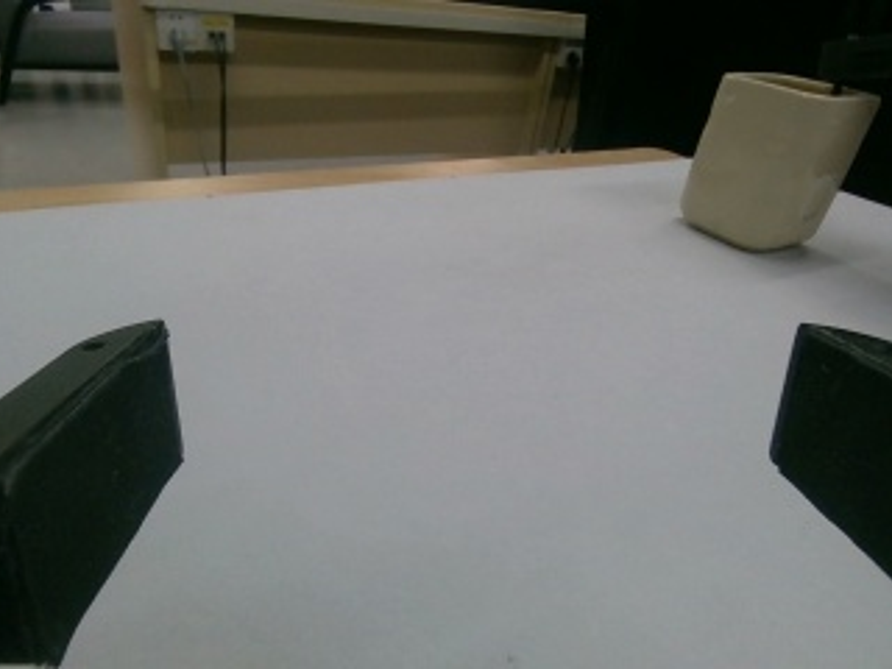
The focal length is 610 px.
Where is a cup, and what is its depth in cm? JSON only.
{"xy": [787, 126], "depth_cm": 38.4}
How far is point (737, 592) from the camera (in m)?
0.18
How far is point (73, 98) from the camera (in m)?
3.18
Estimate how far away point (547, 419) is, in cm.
24.6
